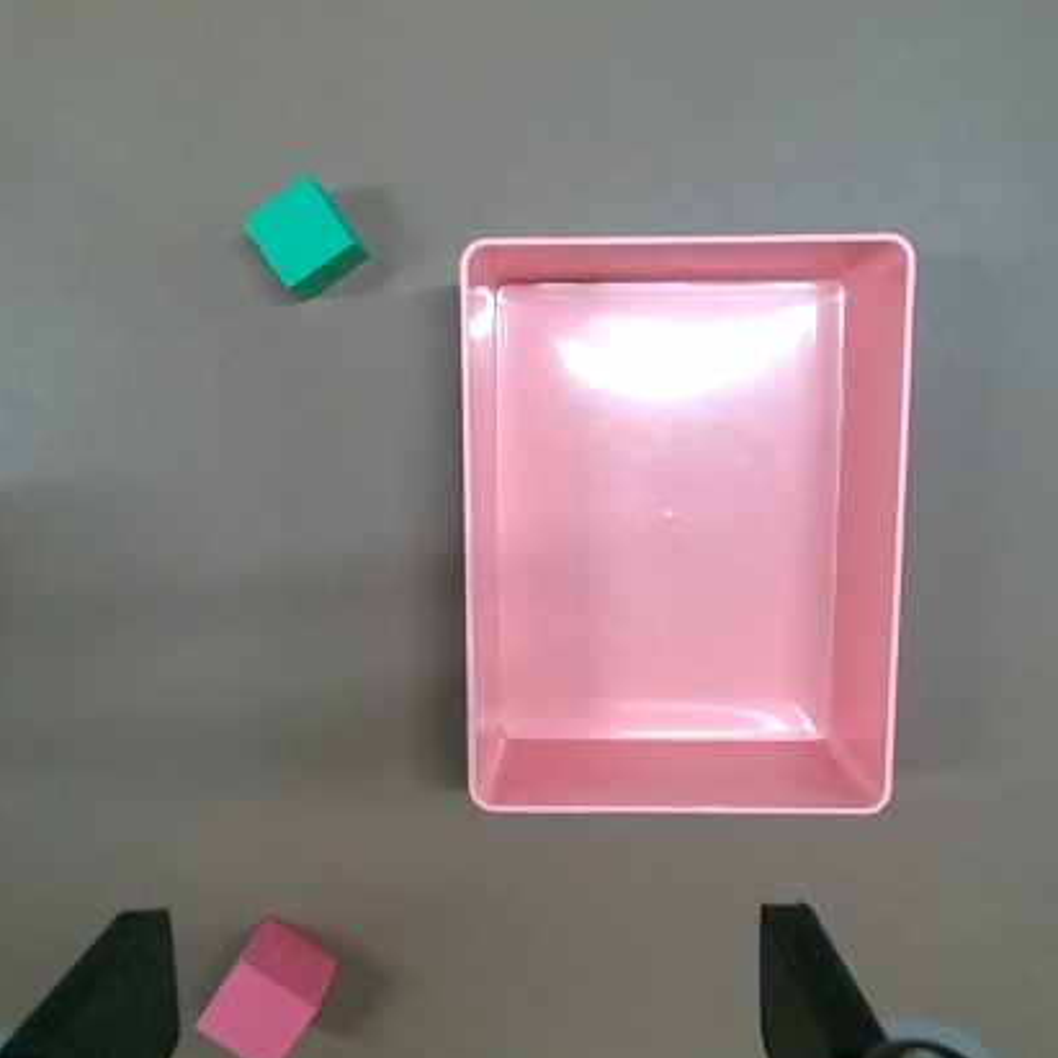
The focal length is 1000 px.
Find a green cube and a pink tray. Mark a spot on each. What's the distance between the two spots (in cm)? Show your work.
Green cube: pixel (302, 232), depth ≈ 58.9 cm
Pink tray: pixel (686, 405), depth ≈ 63.8 cm
Offset across the image ≈ 25.3 cm
Depth offset = 63.8 − 58.9 = 4.9 cm
Total distance = √(offset across the image² + depth offset²) = √(25.3² + 4.9²) = 25.8 cm
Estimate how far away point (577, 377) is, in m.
0.639
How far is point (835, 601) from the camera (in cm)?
65.0
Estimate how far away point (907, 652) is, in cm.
65.4
